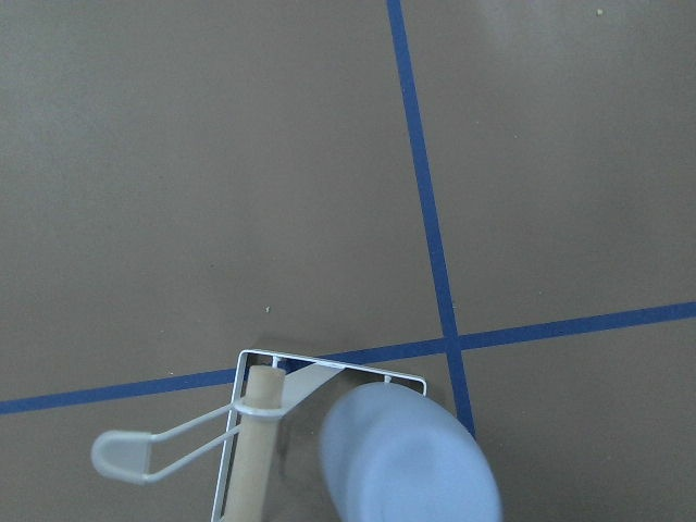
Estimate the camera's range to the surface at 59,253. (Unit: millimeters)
397 millimeters
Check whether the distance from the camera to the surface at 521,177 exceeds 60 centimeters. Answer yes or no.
no
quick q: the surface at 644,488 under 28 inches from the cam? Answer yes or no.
yes
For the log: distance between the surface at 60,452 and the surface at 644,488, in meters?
0.411 meters
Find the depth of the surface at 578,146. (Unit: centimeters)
34.7 centimeters
